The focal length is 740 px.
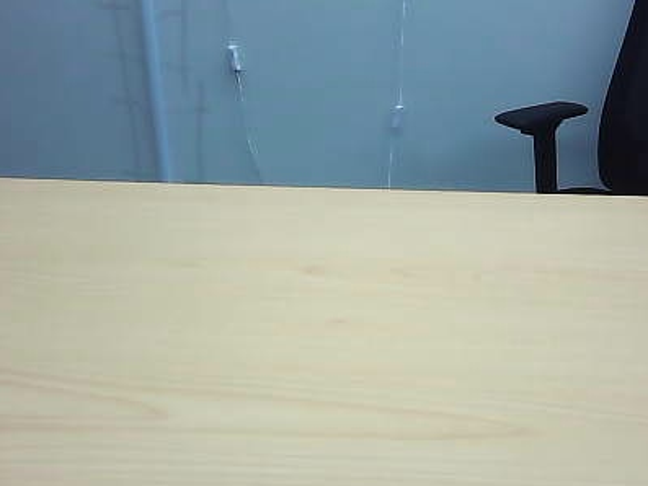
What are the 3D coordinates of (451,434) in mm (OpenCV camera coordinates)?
(68, 102, 390)

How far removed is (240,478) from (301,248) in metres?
0.283

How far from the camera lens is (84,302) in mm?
534

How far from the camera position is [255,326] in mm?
499

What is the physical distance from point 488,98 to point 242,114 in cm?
69.2

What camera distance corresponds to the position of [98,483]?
1.184ft

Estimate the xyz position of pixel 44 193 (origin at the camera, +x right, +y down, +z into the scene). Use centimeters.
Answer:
(-27.5, -4.9, 75.1)

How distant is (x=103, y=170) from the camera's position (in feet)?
7.261

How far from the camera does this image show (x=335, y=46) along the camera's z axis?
203.6cm

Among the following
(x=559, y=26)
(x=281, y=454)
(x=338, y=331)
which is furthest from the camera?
(x=559, y=26)

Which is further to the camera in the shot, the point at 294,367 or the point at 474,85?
the point at 474,85

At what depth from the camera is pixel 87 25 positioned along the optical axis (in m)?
2.049

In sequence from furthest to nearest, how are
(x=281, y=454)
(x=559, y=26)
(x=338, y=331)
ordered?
(x=559, y=26) → (x=338, y=331) → (x=281, y=454)

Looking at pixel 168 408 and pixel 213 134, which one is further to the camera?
pixel 213 134

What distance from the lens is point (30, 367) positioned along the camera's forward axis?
457 mm

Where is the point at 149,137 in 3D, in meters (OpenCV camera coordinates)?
(-0.497, -0.300, 2.161)

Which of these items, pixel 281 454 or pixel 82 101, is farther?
pixel 82 101

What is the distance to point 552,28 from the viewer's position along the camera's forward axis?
1.976 meters

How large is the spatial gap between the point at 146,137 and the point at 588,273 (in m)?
1.771

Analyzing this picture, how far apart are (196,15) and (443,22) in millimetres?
657

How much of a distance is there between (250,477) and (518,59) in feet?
6.059

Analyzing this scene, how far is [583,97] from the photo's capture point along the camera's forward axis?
6.667 feet

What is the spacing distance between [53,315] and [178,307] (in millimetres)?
84
